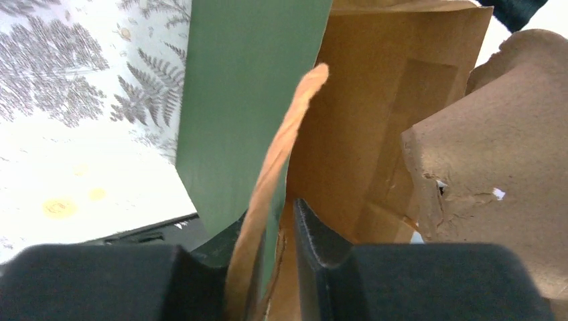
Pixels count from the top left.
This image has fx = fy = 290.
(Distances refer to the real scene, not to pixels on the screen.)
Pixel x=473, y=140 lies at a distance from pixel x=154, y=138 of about 13.7 inches.
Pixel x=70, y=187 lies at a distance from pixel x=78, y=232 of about 2.5 inches.
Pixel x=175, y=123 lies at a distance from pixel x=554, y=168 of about 14.1 inches.
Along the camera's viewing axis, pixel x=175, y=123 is 14.3 inches out.
